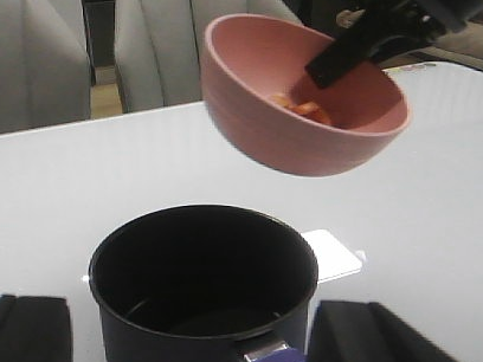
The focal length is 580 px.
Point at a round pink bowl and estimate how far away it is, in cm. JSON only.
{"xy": [253, 60], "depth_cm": 39.6}
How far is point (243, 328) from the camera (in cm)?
48.4
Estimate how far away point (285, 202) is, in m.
0.675
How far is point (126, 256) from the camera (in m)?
0.478
